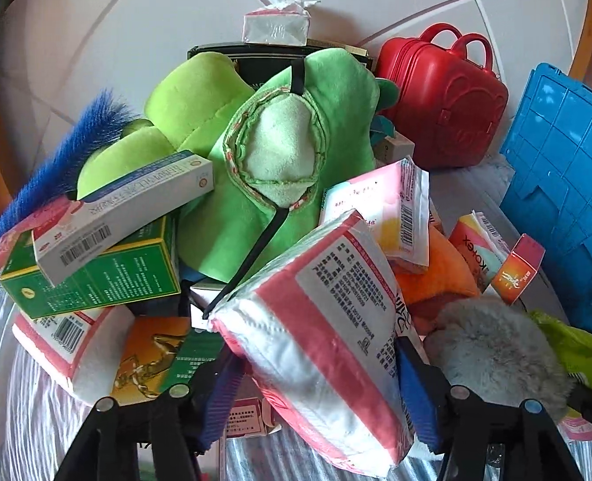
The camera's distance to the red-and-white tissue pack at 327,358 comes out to 82 mm.
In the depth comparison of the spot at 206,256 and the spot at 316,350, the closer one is the spot at 316,350.
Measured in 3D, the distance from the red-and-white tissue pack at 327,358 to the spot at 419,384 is 34 mm.
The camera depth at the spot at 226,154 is 187 mm.
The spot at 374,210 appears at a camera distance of 167 mm.
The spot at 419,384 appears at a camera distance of 75 mm.
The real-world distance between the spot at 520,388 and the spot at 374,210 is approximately 139 mm.
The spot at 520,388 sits 87 mm from the camera.
